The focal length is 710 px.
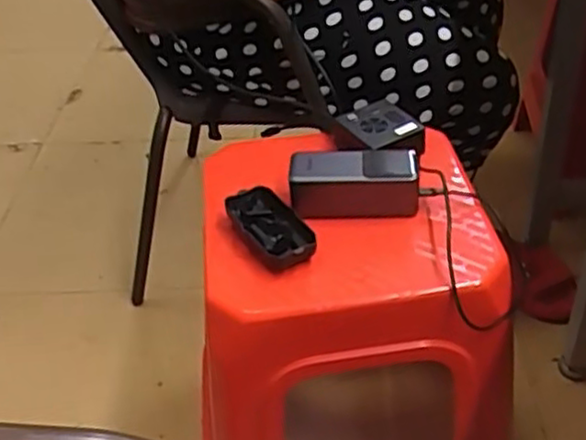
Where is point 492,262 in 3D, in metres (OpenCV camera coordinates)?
(0.192, 0.041, 0.673)

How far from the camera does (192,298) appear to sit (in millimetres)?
1383

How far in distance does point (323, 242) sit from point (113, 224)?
32.15 inches

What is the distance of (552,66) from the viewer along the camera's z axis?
1163 millimetres

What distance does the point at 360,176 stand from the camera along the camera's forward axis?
0.711m

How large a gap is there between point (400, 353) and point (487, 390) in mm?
114

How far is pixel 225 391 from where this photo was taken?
71.8 centimetres

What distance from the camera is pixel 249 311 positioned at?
653mm

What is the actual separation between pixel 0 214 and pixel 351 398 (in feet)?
3.033

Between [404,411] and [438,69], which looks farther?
[404,411]

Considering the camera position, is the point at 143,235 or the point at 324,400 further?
the point at 143,235

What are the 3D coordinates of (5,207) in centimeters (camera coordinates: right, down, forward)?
(-63.4, -2.9, 164.2)

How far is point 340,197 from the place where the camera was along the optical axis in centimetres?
72.4

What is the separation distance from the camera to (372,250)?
69.9 centimetres

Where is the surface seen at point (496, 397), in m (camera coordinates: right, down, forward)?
(0.210, 0.184, 0.725)

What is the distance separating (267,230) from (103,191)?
95.2cm

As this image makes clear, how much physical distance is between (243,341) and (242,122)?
1.730ft

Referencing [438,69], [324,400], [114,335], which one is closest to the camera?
[438,69]

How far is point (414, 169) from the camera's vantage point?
0.721m

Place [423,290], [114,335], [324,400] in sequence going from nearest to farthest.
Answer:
[423,290], [324,400], [114,335]

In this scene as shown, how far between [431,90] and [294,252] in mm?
450

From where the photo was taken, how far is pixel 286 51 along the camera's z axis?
1.015 metres
